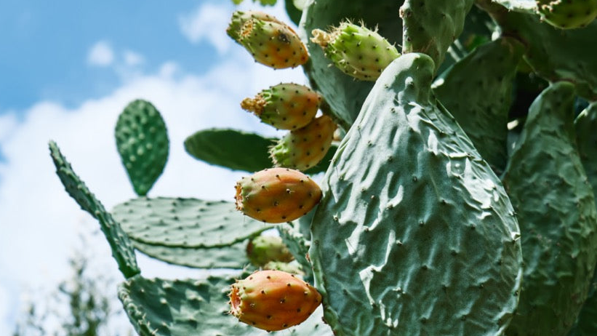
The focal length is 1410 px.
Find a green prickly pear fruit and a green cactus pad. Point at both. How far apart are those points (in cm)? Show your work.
Green prickly pear fruit: at (273, 300), depth ~ 116.1 cm
Green cactus pad: at (413, 238), depth ~ 110.9 cm
Offset in the image plane ~ 11.9 cm
Depth offset = 116.1 - 110.9 = 5.2 cm
Total distance = sqrt(offset in the image plane**2 + depth offset**2) = sqrt(11.9**2 + 5.2**2) = 13.0 cm
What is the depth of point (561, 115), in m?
1.352
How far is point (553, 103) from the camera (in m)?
1.349
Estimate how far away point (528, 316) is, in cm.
125.8
